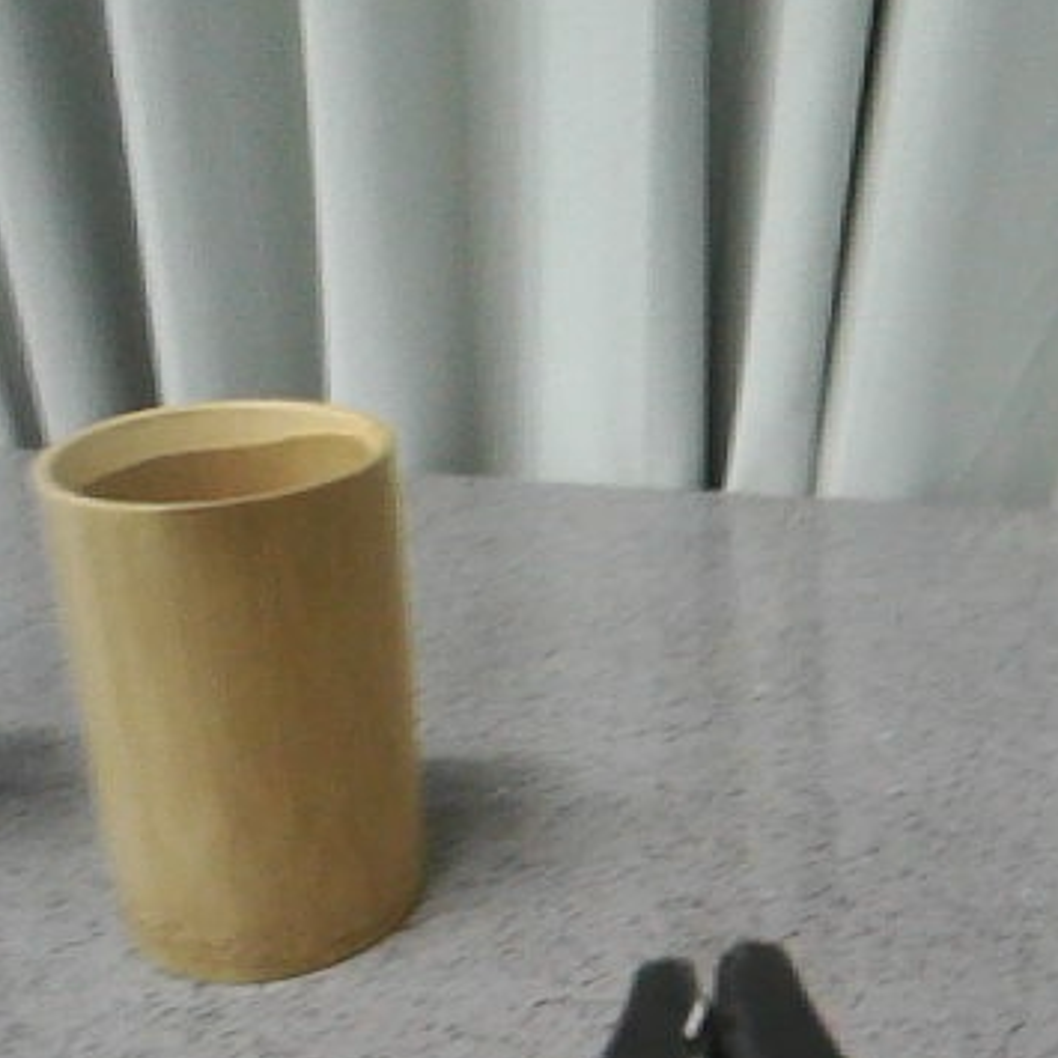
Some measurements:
To fit around the cup located at (225,534), the fingers should spread 7.6 centimeters.
The distance between the camera and the cup located at (225,534) comes out to 31.8 centimeters.
The object referred to as the cup located at (225,534) is roughly 14.7 centimeters long.
